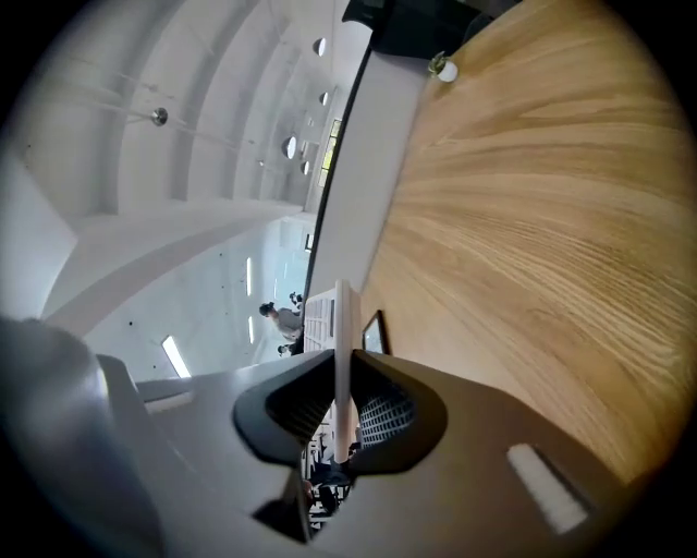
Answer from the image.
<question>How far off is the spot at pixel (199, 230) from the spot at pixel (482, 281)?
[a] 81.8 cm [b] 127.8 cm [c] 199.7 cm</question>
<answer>[c] 199.7 cm</answer>
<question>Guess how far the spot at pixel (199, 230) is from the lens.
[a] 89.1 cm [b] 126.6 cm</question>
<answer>[b] 126.6 cm</answer>
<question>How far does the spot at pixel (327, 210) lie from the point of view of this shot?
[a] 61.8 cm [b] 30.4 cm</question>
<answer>[a] 61.8 cm</answer>
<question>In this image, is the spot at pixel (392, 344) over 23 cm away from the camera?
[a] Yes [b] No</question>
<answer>[a] Yes</answer>
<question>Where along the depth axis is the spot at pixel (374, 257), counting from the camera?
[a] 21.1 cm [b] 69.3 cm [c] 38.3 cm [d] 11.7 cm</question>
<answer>[b] 69.3 cm</answer>
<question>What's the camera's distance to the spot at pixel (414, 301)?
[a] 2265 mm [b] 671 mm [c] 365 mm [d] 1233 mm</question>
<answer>[c] 365 mm</answer>
